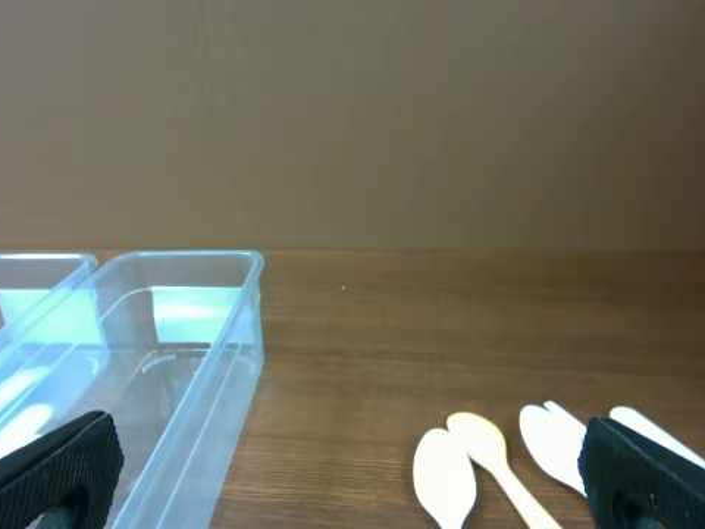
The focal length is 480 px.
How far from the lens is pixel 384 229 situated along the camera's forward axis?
0.616 m

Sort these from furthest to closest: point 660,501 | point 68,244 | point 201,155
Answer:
point 68,244
point 201,155
point 660,501

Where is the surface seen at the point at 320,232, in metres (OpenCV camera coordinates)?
(-0.041, -0.041, 0.627)

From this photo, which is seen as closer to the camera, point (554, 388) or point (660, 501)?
point (660, 501)

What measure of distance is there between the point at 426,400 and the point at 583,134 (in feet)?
1.204

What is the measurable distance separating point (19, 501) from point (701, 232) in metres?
0.699

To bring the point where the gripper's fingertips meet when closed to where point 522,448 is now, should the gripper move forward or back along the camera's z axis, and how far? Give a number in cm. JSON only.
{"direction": "forward", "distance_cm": 22.5}

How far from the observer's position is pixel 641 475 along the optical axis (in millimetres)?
76

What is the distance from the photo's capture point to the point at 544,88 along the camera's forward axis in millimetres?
520

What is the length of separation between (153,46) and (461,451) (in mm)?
527

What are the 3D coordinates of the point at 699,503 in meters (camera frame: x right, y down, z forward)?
(0.047, 0.032, 0.064)

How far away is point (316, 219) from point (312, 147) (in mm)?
94

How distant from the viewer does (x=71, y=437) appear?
0.260 ft

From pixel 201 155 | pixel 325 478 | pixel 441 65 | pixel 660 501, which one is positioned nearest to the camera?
pixel 660 501

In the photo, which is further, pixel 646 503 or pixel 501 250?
pixel 501 250

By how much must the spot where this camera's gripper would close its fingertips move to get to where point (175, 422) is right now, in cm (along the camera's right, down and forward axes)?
(-8.2, 4.0, 12.8)

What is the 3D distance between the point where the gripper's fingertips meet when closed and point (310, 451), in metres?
0.249

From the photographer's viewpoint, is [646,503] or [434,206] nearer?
[646,503]

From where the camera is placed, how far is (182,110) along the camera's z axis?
0.569 m

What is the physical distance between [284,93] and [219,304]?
0.272 meters

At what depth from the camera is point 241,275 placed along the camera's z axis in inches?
15.49

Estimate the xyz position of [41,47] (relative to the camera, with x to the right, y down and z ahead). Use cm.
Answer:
(-36.3, -25.4, 54.9)

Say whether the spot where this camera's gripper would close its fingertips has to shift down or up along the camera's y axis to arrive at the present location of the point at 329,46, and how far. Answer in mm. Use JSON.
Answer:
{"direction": "up", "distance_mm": 274}

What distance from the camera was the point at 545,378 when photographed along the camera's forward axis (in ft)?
1.262

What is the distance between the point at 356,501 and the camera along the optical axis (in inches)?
11.38

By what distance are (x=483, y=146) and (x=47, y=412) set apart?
0.499m

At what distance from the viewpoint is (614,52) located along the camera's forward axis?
0.497 m
